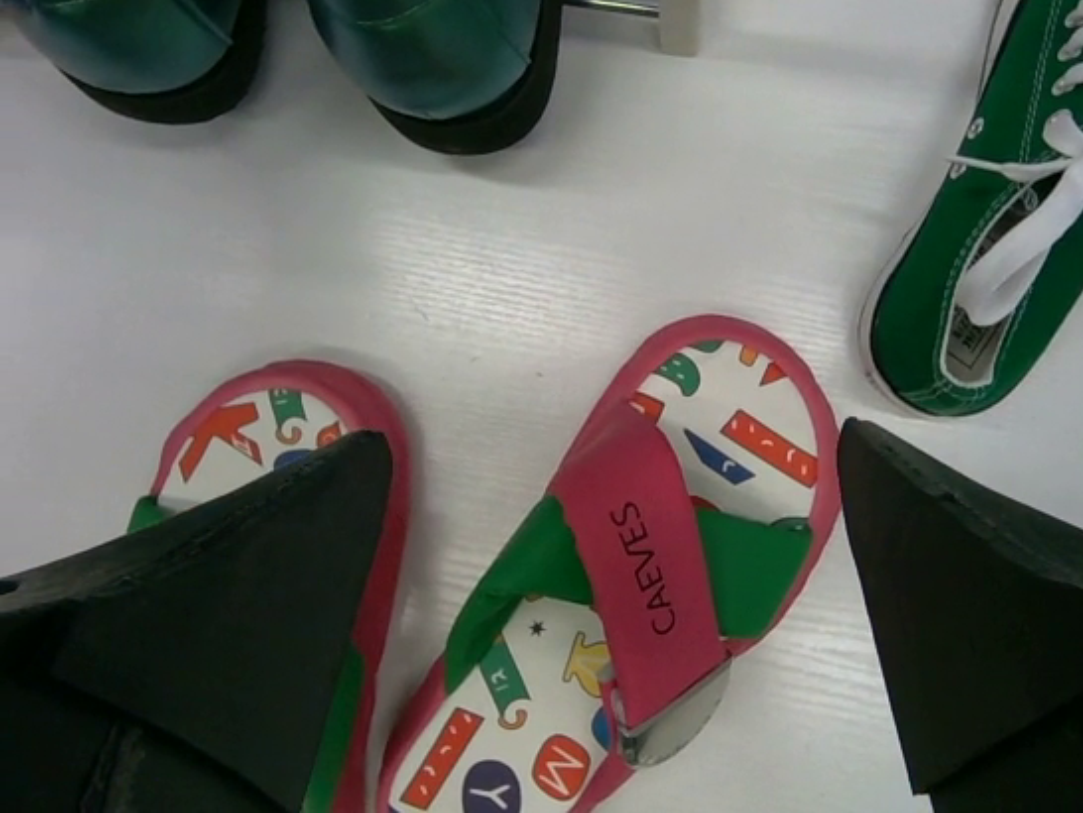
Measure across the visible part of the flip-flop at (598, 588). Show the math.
True span ≈ 9.0 cm
Edges: (516, 534), (726, 673)
Span in the image = √((726 − 516)² + (673 − 534)²) = 252 px
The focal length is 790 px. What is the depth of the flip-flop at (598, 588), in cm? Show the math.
Distance from the camera = focal length × true span ÷ span in the image = 790 × 9.0 ÷ 252 = 28.2 cm
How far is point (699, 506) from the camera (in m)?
0.303
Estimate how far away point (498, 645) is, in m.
0.301
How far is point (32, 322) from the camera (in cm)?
35.6
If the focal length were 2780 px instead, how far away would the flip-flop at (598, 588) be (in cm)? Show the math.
Distance from the camera = focal length × true span ÷ span in the image = 2780 × 9.0 ÷ 252 = 99.3 cm
